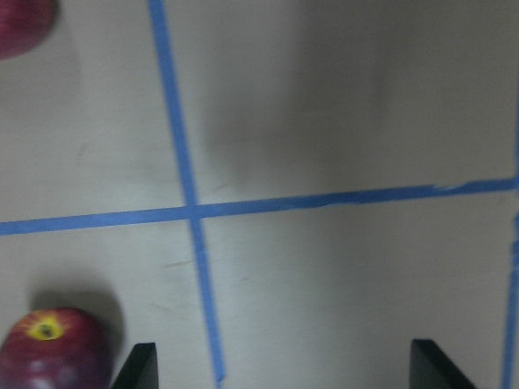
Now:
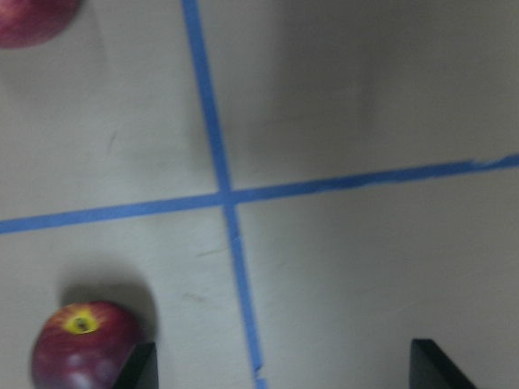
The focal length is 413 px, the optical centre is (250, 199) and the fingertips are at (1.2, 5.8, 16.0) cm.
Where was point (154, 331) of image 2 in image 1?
[120, 338]
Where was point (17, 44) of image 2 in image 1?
out of view
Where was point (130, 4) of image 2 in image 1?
[102, 22]
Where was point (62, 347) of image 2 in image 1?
[26, 353]
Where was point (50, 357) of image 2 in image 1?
[14, 362]
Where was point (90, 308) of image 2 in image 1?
[56, 314]
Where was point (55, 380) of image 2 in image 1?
[18, 385]
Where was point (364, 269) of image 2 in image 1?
[328, 286]
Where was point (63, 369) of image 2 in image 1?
[26, 375]
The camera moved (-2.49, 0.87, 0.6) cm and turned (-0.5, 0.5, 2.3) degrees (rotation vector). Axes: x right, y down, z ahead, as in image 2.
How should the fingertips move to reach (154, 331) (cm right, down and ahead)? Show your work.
Match in image 1: (120, 338)
Lens distortion: small
Without the rotation = (120, 338) rotated by (0.5, -0.5, -2.3) degrees = (122, 340)
Parallax in x = 122 − 154 = -32 px
Pixels from centre = 122 − 250 = -128 px
Depth = (focal length × move right − pixels from centre × move ahead) ÷ parallax = (413 × (-2.49) − (-128) × 0.6) ÷ (-32) = (-1028.37 − (-76.8)) ÷ (-32) = -951.57 ÷ (-32) = 29.7 cm
Right of the camera = (x − centre x) × depth ÷ focal length = (154 − 250) × 29.7 ÷ 413 = -6.9 cm
Down from the camera = (y − centre y) × depth ÷ focal length = (331 − 199) × 29.7 ÷ 413 = 9.5 cm
Offset = (right, down, depth) − fingertips = (-6.9, 9.5, 29.7) − (1.2, 5.8, 16.0) = (-8.1, 3.7, 13.7) cm
Between the fingers? no
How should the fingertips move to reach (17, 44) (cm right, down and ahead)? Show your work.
Match in image 1: out of view, so can't triangulate
Estimated depth ≈ 22.0 cm
Right of the camera = (x − centre x) × depth ÷ focal length = (17 − 250) × 22.0 ÷ 413 = -12.4 cm
Down from the camera = (y − centre y) × depth ÷ focal length = (44 − 199) × 22.0 ÷ 413 = -8.3 cm
Offset = (right, down, depth) − fingertips = (-12.4, -8.3, 22.0) − (1.2, 5.8, 16.0) = (-13.6, -14.1, 6.0) cm
Between the fingers? no
